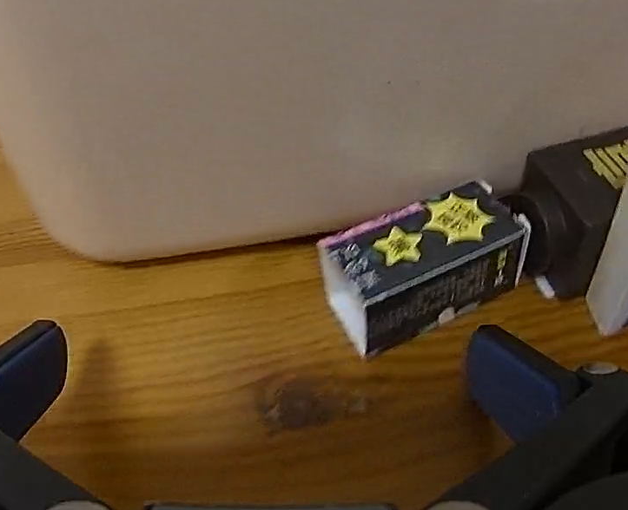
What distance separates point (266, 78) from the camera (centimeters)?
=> I'd say 14.7cm.
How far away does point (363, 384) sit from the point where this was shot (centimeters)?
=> 16.8cm, roughly.
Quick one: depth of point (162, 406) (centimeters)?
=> It's roughly 16.6cm from the lens.
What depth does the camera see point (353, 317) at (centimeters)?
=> 16.8cm.
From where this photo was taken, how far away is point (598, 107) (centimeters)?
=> Roughly 17.8cm.
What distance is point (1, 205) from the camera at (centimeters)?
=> Close to 22.7cm.
